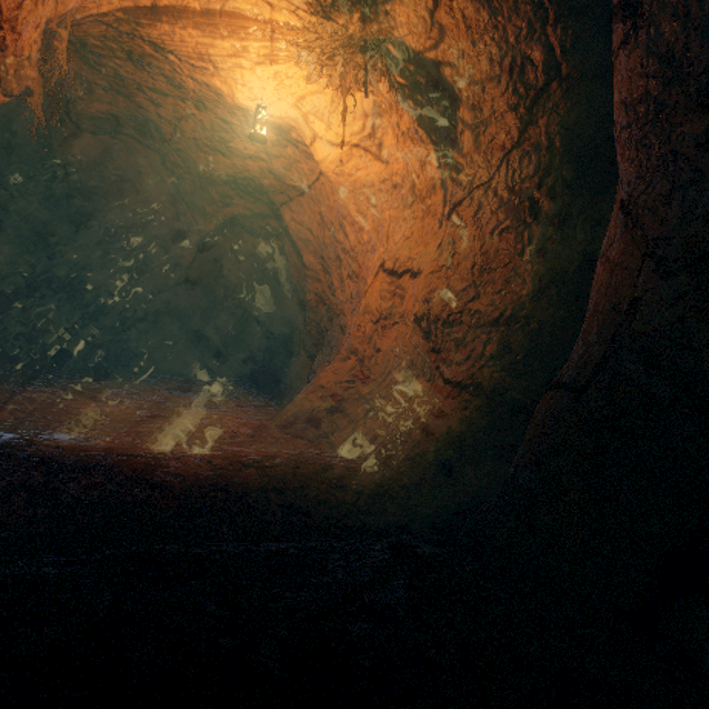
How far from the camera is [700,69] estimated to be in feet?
10.3

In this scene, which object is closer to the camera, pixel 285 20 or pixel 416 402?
pixel 416 402

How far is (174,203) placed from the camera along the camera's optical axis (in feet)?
34.3

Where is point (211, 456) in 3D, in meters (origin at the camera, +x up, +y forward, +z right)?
(-0.91, 4.32, -1.24)

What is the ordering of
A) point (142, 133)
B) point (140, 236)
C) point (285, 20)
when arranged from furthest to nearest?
point (140, 236), point (142, 133), point (285, 20)

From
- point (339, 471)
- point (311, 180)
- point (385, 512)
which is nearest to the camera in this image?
point (385, 512)

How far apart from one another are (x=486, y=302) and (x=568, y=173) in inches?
50.1

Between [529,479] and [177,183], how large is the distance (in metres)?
9.29

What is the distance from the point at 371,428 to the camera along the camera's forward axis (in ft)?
19.1

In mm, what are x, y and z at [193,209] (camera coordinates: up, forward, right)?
(2828, 10392, -3196)

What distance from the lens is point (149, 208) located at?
10571 mm

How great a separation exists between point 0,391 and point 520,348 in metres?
6.09

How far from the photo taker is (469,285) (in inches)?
193

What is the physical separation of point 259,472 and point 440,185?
398 cm

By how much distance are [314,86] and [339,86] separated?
3.18 feet

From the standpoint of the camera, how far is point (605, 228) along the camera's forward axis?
426 centimetres

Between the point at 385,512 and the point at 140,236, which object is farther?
the point at 140,236

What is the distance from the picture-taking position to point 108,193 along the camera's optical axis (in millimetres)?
10259

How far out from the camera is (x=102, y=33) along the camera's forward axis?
23.0 feet

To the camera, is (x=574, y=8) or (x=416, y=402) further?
(x=416, y=402)

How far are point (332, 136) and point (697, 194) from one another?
17.7 feet

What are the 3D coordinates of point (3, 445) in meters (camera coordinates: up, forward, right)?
(-0.74, 4.00, -2.76)

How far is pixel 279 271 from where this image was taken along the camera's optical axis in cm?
1167
